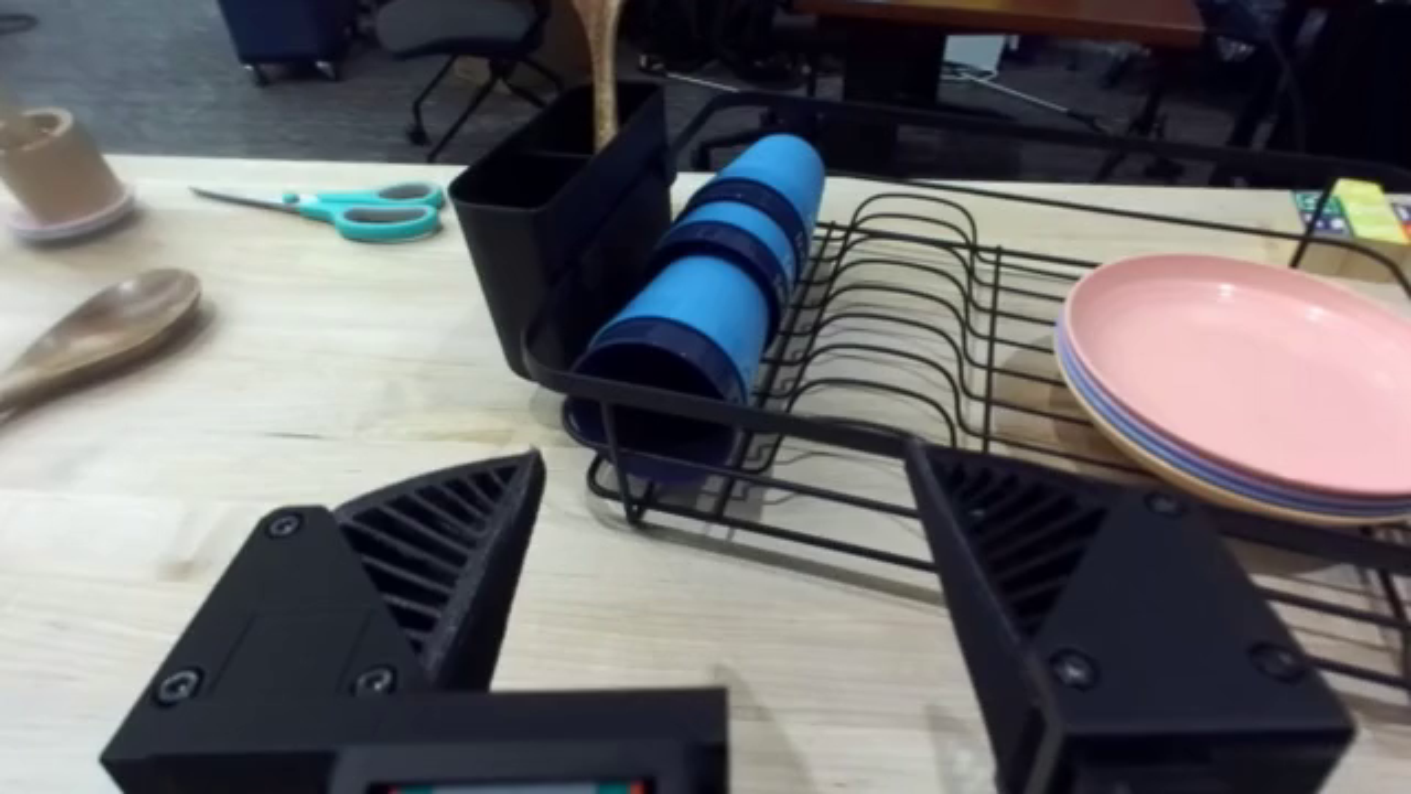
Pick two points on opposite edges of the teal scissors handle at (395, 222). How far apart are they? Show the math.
Real size ≈ 8.5 cm
Opposite edges: (324, 221), (439, 224)
Apparent size = √((439 − 324)² + (224 − 221)²) = 115 px
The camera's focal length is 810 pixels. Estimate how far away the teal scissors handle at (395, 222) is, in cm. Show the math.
Distance from the camera = focal length × real size ÷ apparent size = 810 × 8.5 ÷ 115 = 59.9 cm
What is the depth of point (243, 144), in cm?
269.9
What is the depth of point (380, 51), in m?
3.352
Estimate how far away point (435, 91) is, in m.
3.028
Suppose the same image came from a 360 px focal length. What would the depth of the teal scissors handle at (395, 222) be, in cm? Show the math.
Distance from the camera = focal length × real size ÷ apparent size = 360 × 8.5 ÷ 115 = 26.6 cm
